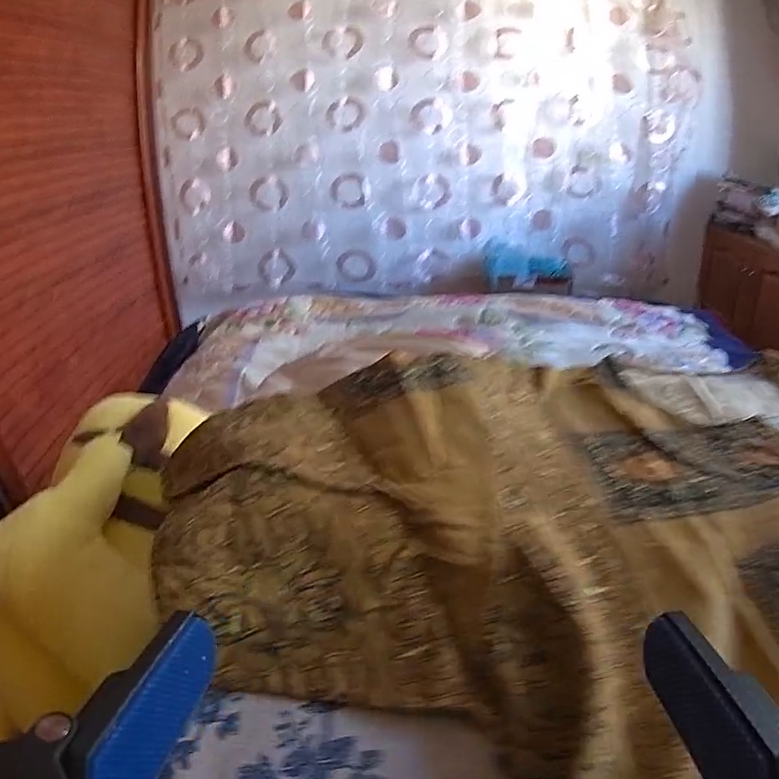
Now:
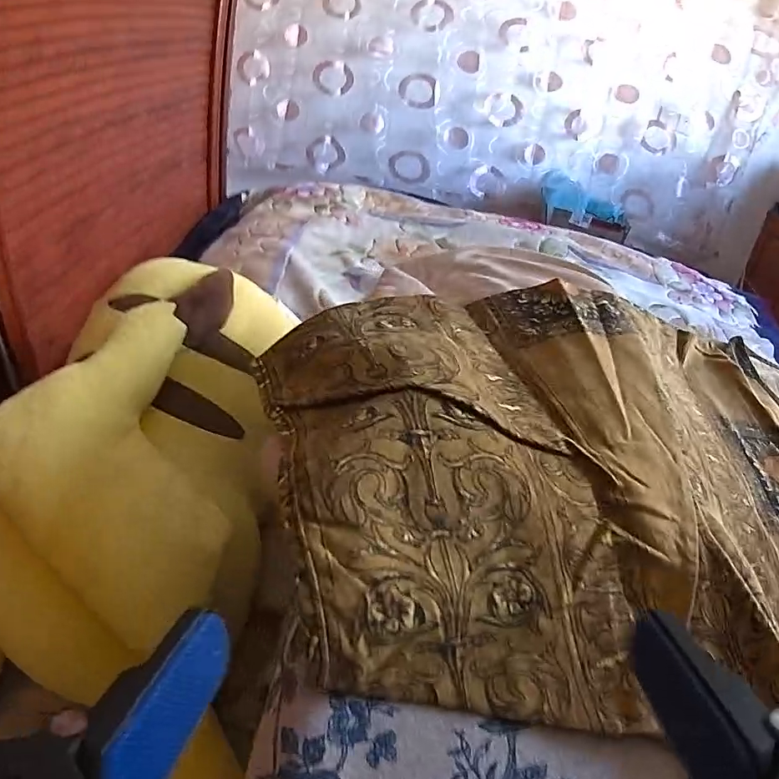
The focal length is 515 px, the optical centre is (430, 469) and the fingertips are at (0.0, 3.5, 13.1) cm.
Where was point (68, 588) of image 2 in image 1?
[55, 661]
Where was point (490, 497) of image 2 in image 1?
[299, 534]
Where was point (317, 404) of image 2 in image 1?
[190, 490]
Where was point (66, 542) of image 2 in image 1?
[48, 624]
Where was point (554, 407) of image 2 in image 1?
[375, 458]
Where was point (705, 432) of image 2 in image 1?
[548, 451]
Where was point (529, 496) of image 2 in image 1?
[332, 529]
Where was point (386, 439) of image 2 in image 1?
[219, 503]
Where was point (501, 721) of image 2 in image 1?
[320, 703]
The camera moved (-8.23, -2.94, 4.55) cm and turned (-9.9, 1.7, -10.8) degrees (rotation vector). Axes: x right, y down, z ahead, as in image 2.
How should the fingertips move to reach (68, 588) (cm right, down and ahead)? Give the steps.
Same point in image 1: (55, 661)
Lens distortion: too large to triangulate
Estimated depth ≈ 21.7 cm
Right of the camera ≈ -19.1 cm
Down from the camera ≈ 6.3 cm
From the fingertips = (right, down, depth) - fingertips = (-19.1, 6.3, 21.7) - (0.0, 3.5, 13.1) = (-19.1, 2.8, 8.6) cm
If I closed now, would that point be between the fingertips? no
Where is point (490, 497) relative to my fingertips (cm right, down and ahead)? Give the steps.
Same point in image 1: (299, 534)
Lens distortion: small
With the camera's turn undone = (299, 534) rotated by (9.9, -1.7, 10.8) degrees = (281, 418)
Disparity in x = 281 - 490 = -209 px
Pixels from centre = 281 - 430 = -149 px
Depth = (focal length × move right - pixels from centre × move ahead) / disparity = (515 × (-8.23) - (-149) × 4.55) / (-209) = (-4238.45 - (-677.95)) / (-209) = -3560.5 / (-209) = 17.0 cm
Right of the camera = (x - centre x) × depth / focal length = (490 - 430) × 17.0 / 515 = 2.0 cm
Down from the camera = (y - centre y) × depth / focal length = (497 - 469) × 17.0 / 515 = 0.9 cm
From the fingertips = (right, down, depth) - fingertips = (2.0, 0.9, 17.0) - (0.0, 3.5, 13.1) = (2.0, -2.6, 3.9) cm
If I closed now, would that point be between the fingertips? no
